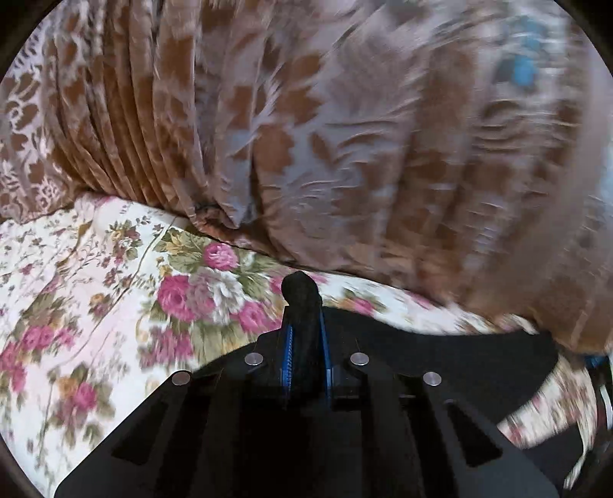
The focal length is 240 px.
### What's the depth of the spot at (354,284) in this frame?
372 millimetres

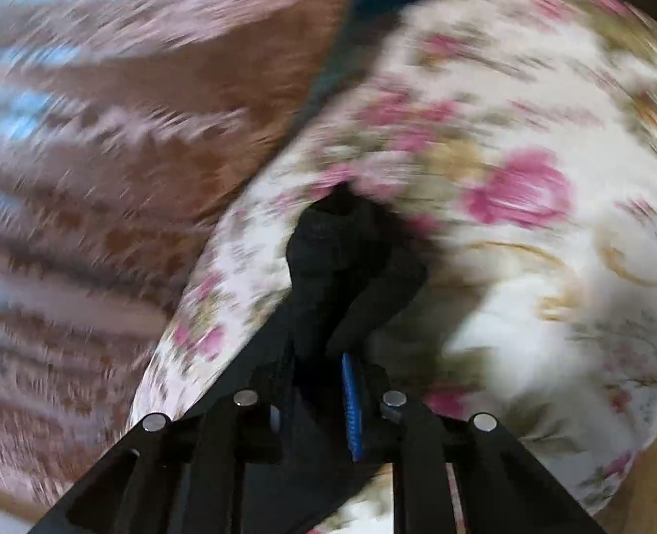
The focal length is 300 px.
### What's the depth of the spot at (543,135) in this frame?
131 millimetres

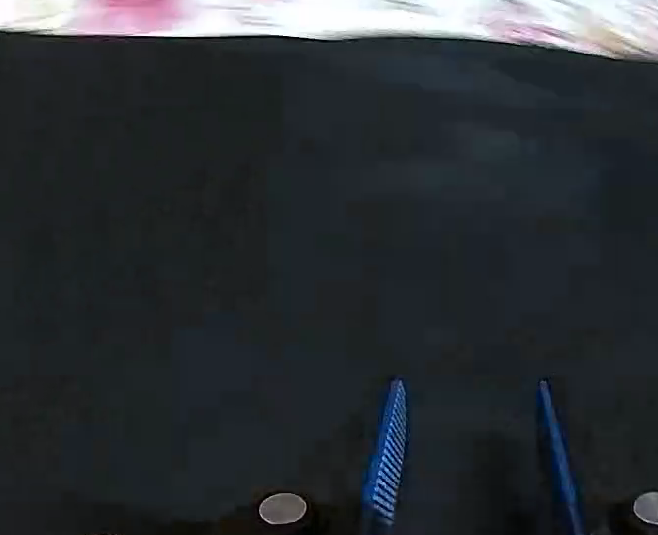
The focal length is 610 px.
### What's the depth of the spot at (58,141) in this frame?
215 millimetres

